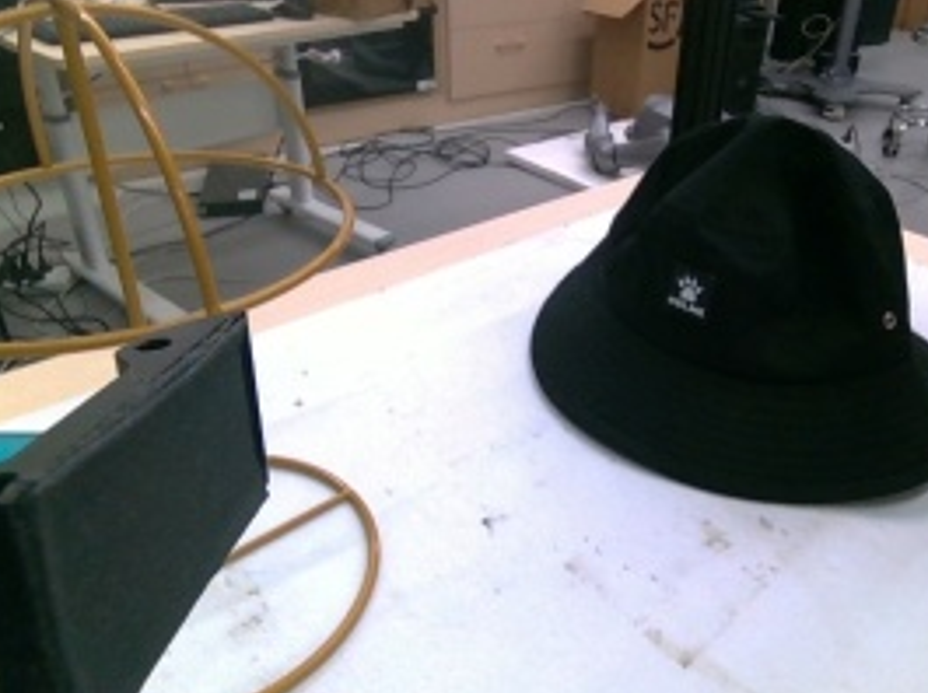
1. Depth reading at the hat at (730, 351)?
440 mm.
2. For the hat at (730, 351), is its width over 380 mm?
No.
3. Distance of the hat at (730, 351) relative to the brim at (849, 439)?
80 mm.
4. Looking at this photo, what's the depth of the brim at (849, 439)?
421 mm.
